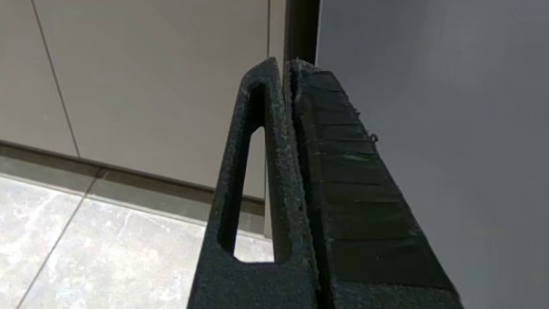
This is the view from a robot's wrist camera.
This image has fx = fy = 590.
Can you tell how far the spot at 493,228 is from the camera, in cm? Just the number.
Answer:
70.6
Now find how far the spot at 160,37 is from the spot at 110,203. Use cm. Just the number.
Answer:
39.2
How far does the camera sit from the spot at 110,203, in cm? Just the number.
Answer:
100.2
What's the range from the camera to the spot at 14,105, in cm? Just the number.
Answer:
88.8
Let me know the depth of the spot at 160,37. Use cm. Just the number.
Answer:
71.7
